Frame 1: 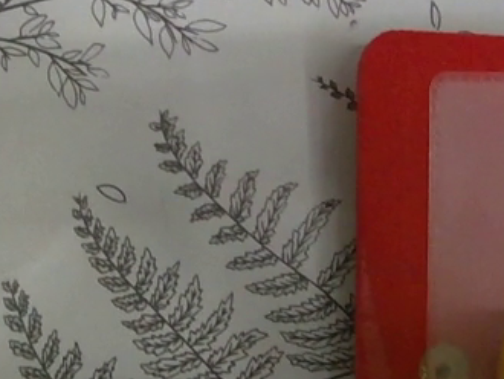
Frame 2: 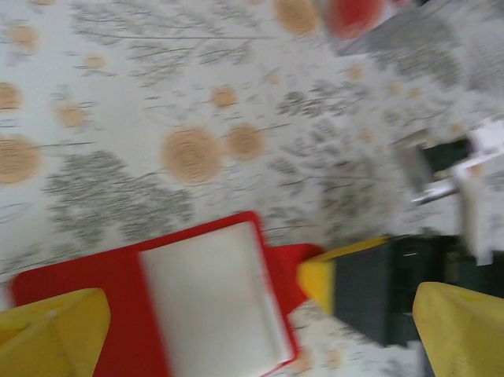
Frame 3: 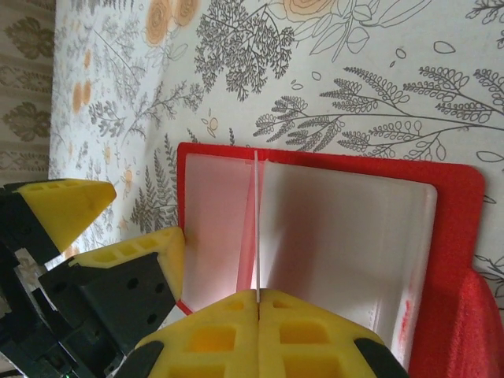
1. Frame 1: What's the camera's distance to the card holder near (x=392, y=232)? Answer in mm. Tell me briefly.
Depth: 102 millimetres.
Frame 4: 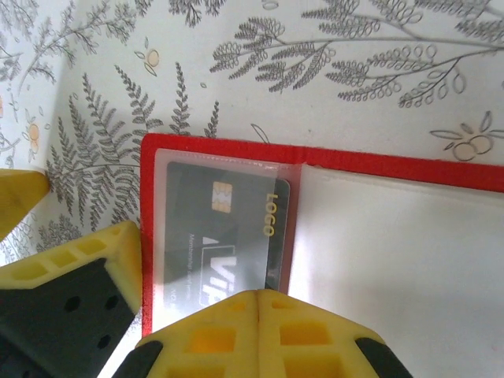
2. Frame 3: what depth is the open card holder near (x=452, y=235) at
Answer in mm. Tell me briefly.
92 millimetres.
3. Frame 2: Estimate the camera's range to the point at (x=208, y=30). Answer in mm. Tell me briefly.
Maybe 242 millimetres.
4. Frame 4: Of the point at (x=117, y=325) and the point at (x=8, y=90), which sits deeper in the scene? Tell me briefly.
I think the point at (x=8, y=90).
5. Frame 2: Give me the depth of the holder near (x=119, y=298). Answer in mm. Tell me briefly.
That's 179 millimetres.
